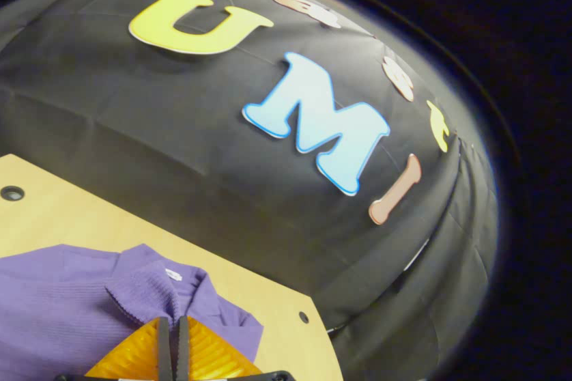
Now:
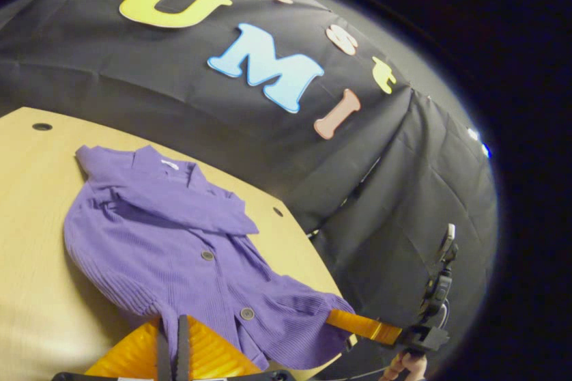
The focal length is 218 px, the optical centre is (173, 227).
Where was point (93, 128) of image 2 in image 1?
[79, 200]
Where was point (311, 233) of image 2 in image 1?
[334, 329]
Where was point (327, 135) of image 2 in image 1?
[381, 220]
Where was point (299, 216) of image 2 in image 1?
[327, 313]
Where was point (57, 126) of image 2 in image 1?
[32, 194]
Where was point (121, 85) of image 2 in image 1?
[121, 142]
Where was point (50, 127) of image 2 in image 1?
[22, 194]
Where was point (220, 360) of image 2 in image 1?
on the gripper
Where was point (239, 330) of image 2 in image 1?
out of view
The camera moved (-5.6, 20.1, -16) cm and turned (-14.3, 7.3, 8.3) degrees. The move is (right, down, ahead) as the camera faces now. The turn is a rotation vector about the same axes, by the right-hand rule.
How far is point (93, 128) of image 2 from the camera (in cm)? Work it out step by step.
In image 1: (79, 200)
Lens distortion: too large to triangulate
Depth: about 61.4 cm
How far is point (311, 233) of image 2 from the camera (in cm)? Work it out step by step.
In image 1: (334, 329)
Lens distortion: too large to triangulate
Depth: about 104.5 cm
